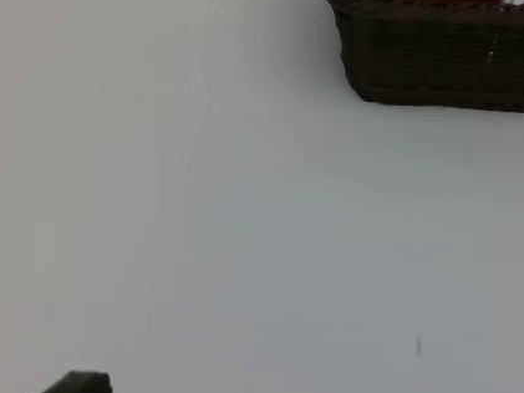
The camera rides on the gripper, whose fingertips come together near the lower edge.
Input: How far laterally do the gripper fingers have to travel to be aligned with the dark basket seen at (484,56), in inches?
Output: right 3.7 in
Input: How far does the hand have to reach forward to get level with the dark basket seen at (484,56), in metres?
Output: 0.402 m
